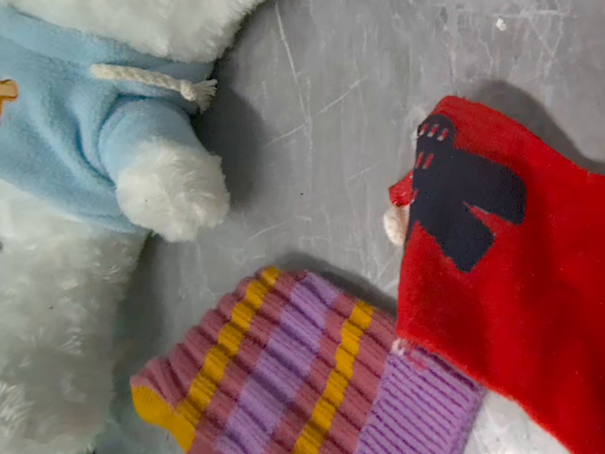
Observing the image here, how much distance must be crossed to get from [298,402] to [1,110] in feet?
0.630

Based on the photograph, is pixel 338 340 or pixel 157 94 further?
pixel 157 94

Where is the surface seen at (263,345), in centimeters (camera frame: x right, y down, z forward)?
(-1.3, 4.8, 23.0)

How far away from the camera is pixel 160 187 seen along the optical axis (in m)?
0.254

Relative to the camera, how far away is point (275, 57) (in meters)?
0.282

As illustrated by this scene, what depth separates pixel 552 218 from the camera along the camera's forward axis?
14.1cm

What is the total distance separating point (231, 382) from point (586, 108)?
0.177m

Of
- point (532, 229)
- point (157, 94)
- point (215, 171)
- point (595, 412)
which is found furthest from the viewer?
point (157, 94)

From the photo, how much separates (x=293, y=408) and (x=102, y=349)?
12.9 cm

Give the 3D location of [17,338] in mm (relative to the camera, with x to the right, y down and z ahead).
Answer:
(-125, 48, 286)

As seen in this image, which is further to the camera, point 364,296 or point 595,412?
point 364,296

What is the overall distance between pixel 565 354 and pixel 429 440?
0.220 feet

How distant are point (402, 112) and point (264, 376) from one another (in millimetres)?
122

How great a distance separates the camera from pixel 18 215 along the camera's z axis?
0.303 meters

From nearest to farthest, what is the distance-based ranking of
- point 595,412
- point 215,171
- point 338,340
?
1. point 595,412
2. point 338,340
3. point 215,171

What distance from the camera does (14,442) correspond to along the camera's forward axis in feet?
0.881

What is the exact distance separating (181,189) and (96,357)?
0.335 feet

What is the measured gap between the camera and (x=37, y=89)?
0.280m

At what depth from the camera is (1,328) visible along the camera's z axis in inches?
11.36

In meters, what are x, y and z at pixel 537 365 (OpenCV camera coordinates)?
(0.069, 0.039, 0.132)

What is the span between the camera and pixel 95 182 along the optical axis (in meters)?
0.287

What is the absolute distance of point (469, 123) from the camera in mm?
159

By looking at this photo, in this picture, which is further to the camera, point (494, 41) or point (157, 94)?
point (157, 94)
